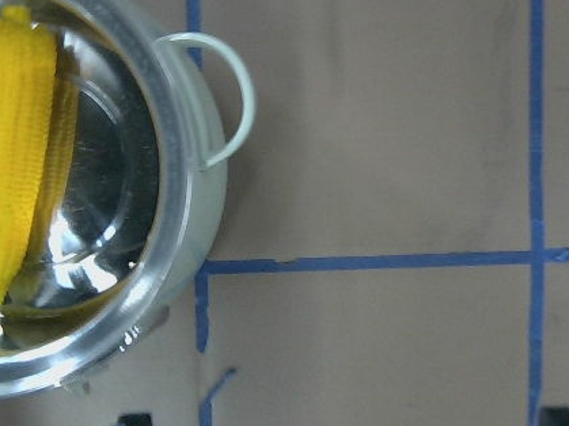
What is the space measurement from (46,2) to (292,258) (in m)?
0.232

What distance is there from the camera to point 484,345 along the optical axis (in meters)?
0.462

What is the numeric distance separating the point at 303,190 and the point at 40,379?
21.3 cm

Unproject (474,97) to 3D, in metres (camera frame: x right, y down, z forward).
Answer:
(0.135, -0.083, 0.446)

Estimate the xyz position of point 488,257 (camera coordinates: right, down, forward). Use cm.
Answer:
(14.8, 3.2, 45.6)

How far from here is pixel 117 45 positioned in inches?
12.67

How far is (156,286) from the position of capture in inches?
12.94

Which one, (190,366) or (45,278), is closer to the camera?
(45,278)

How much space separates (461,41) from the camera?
442mm

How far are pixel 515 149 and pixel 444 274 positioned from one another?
0.103 meters

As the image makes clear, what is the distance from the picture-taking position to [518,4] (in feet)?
1.439

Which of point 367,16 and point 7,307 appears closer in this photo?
point 7,307

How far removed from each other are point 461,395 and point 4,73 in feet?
1.231

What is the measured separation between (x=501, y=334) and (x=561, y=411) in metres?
0.339

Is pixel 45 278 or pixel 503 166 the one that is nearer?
pixel 45 278

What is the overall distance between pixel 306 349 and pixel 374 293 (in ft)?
0.212

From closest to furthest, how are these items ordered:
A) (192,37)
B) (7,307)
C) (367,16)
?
(192,37), (7,307), (367,16)

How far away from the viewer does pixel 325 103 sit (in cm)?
44.9

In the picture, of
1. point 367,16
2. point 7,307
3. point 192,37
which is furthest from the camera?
point 367,16

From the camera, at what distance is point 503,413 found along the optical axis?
1.529 ft

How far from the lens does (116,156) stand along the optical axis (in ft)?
1.356

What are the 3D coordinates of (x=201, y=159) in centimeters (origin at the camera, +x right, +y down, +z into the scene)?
(-4.3, -2.8, 33.0)

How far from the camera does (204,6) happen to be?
0.445m
